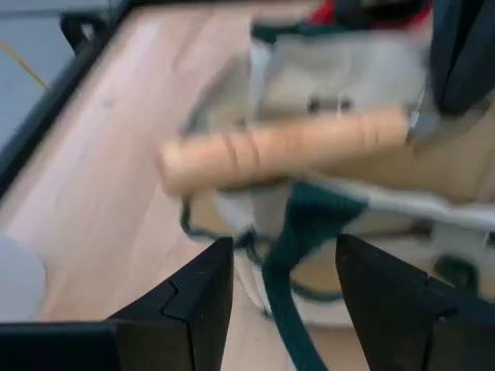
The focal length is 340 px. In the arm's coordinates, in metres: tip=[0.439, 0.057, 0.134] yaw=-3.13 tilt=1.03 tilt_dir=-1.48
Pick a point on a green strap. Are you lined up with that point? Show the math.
Green strap: pixel (321, 211)
Where the gripper would land if it went straight down: (296, 349)
Error right in the image ≈ 0.013 m
Error up in the image ≈ 0.009 m
Image right, in the arm's axes = (cos(yaw), sin(yaw)) = (cos(-3.13), sin(-3.13)) = (-1.000, -0.012)
Image up, in the arm's axes = (-sin(yaw), cos(yaw)) = (0.012, -1.000)
Move = error right × image right + error up × image up = 0.013 × (-1.000, -0.012) + 0.009 × (0.012, -1.000) = (-0.013, -0.009) m
Goal = tip + move = (0.439, 0.057) + (-0.013, -0.009) = (0.426, 0.048) m
Length of the move = √((-0.013)² + (-0.009)²) = 0.016 m
Lined up (within 0.02 m)? 0.016 < 0.02, so yes
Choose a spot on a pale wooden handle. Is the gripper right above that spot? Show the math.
Pale wooden handle: pixel (215, 160)
Where the gripper would land if it went straight down: (296, 349)
Error right in the image ≈ -0.016 m
Error up in the image ≈ 0.009 m
Image right, in the arm's axes = (cos(yaw), sin(yaw)) = (cos(-3.13), sin(-3.13)) = (-1.000, -0.012)
Image up, in the arm's axes = (-sin(yaw), cos(yaw)) = (0.012, -1.000)
Move = error right × image right + error up × image up = -0.016 × (-1.000, -0.012) + 0.009 × (0.012, -1.000) = (0.016, -0.009) m
Goal = tip + move = (0.439, 0.057) + (0.016, -0.009) = (0.455, 0.048) m
Length of the move = √(0.016² + (-0.009)²) = 0.018 m
Lined up (within 0.02 m)? 0.018 < 0.02, so yes
